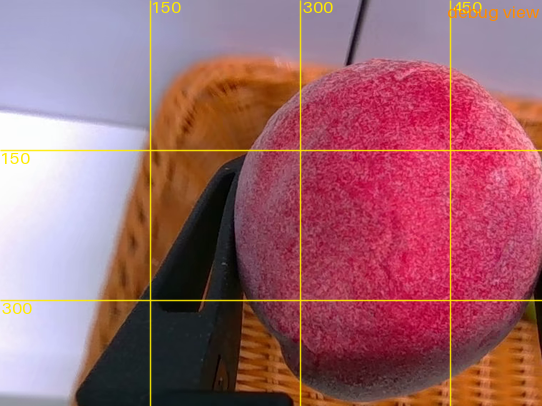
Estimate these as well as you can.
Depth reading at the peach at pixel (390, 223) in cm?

Roughly 8.3 centimeters from the viewpoint.

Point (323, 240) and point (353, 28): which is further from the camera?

Point (353, 28) is the more distant one.

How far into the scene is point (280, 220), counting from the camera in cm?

Looks like 9.1 centimeters.

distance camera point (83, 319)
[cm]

About 27.0 centimeters from the camera.

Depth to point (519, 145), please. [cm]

Its depth is about 9.1 centimeters.

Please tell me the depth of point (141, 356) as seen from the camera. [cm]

8.0 centimeters from the camera.

